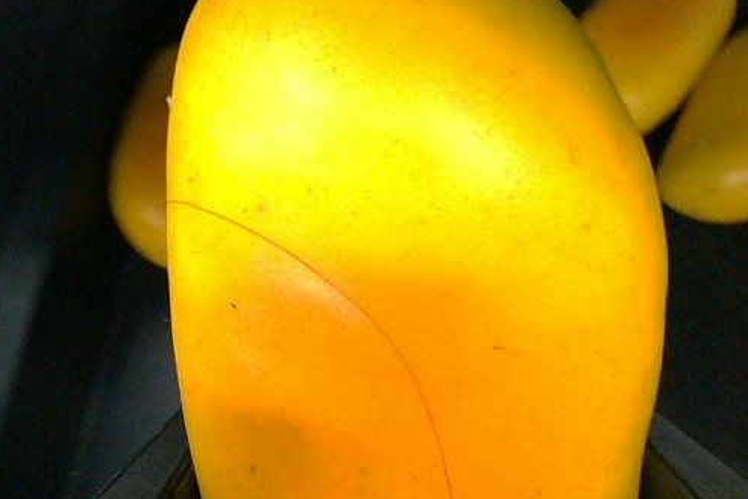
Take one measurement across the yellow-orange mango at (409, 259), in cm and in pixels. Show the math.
True span ≈ 5.5 cm
Opposite edges: (169, 259), (665, 259)
Span in the image = 665 − 169 = 496 px
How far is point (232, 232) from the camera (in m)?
0.064
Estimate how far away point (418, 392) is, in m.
0.063
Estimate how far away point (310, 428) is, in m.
0.065
